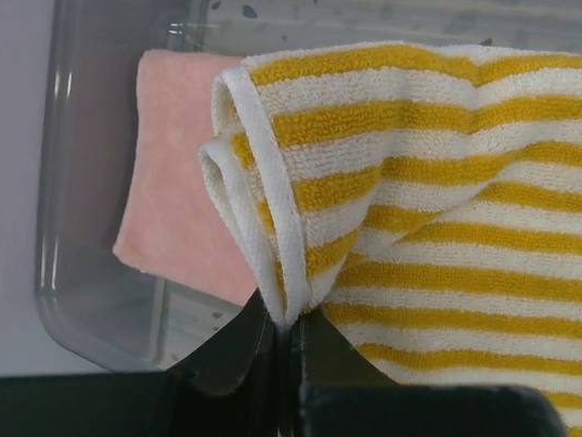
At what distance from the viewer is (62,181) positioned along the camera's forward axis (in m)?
0.328

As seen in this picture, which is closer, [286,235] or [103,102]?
[286,235]

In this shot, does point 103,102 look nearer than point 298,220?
No

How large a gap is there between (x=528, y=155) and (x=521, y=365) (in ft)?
0.259

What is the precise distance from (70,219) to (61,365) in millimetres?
143

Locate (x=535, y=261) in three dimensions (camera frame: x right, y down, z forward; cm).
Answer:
(9.3, 1.6, 15.4)

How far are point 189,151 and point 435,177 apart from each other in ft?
0.804

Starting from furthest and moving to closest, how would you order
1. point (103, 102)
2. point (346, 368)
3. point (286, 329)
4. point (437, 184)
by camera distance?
point (103, 102)
point (437, 184)
point (286, 329)
point (346, 368)

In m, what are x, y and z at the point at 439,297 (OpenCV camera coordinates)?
(0.055, 0.029, 0.153)

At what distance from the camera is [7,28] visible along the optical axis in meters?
0.283

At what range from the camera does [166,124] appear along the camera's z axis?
13.53 inches

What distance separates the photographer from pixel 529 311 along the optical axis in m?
0.155

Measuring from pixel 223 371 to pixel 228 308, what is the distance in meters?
0.315

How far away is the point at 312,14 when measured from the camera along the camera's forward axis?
0.321m

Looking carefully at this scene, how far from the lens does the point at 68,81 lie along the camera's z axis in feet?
1.028

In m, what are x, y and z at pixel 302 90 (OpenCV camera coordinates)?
(0.003, -0.031, 0.102)

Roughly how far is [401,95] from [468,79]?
32 mm

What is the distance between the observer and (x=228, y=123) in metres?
0.112

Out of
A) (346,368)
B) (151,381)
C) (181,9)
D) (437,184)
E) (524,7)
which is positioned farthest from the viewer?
(181,9)

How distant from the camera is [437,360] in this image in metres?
0.153

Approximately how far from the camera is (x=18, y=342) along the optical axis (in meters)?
0.345

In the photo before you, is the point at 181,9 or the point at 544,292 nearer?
the point at 544,292

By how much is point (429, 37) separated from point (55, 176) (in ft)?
0.956
